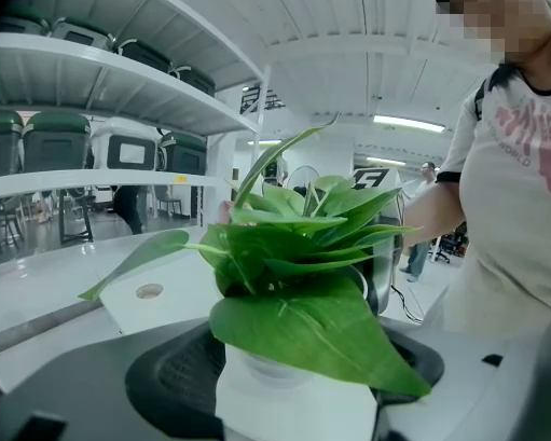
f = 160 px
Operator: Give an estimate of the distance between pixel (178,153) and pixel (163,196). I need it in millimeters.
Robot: About 2885 mm.
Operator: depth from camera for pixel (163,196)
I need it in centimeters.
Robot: About 306.5 cm.
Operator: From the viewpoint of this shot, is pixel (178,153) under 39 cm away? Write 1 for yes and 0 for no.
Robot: 0
